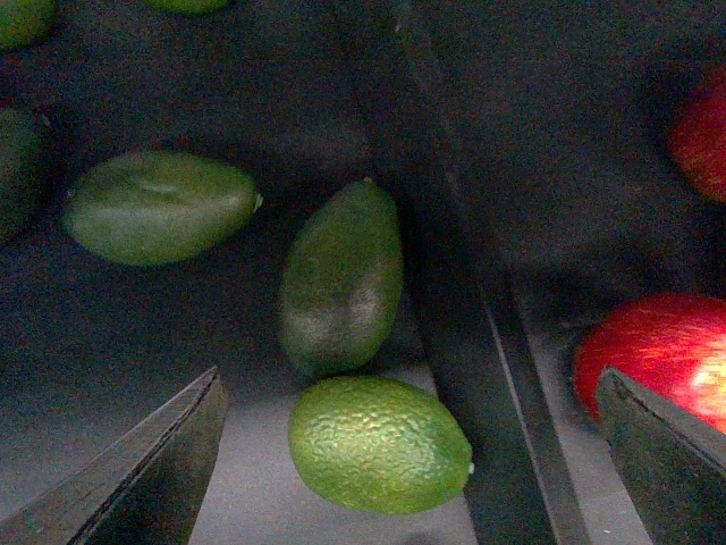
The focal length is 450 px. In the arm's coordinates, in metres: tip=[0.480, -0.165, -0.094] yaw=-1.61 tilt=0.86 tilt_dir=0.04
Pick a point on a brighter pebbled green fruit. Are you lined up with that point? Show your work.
Brighter pebbled green fruit: at (381, 443)
Spot straight below the gripper: (400, 404)
Offset right in the picture ≈ -0.007 m
Offset up in the picture ≈ -0.015 m
Picture right, in the arm's axes = (cos(yaw), sin(yaw)) = (cos(-1.61), sin(-1.61)) = (-0.039, -0.999)
Picture up, in the arm's axes = (-sin(yaw), cos(yaw)) = (0.999, -0.039)
Move = offset right * picture right + offset up * picture up = -0.007 * (-0.039, -0.999) + (-0.015) * (0.999, -0.039) = (-0.015, 0.008) m
Goal = tip + move = (0.480, -0.165) + (-0.015, 0.008) = (0.465, -0.157) m
Distance to move = sqrt((-0.015)^2 + 0.008^2) = 0.017 m
Lined up (within 0.02 m)? 0.017 < 0.02, so yes
